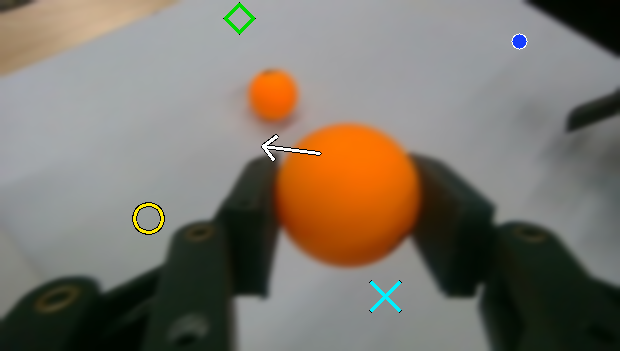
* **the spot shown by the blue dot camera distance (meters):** 0.384
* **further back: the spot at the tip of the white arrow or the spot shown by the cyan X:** spot at the tip of the white arrow
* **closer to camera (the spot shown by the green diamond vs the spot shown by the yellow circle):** spot shown by the yellow circle
